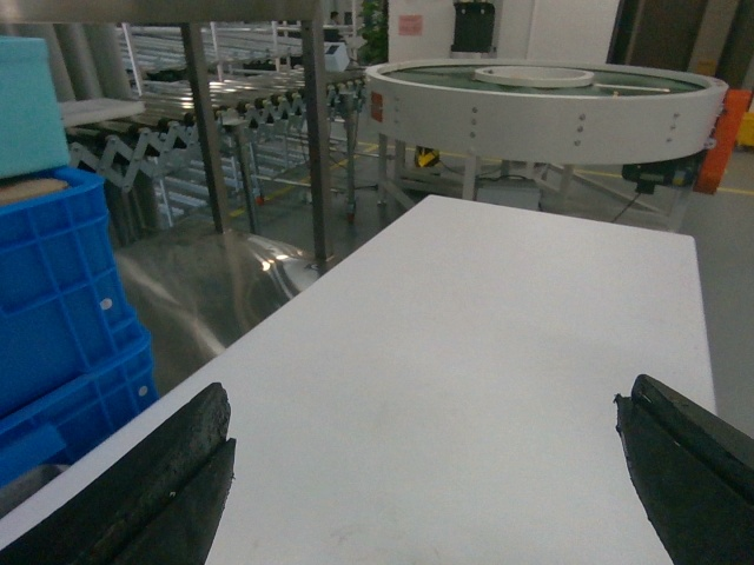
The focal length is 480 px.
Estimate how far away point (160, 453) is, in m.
0.076
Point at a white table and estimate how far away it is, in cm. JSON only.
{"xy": [495, 341], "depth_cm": 55.0}
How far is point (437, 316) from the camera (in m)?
0.600
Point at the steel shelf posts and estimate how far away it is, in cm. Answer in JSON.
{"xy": [316, 131], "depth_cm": 114.1}
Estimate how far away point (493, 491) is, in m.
0.372
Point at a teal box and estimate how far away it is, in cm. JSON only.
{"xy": [30, 106], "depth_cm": 39.1}
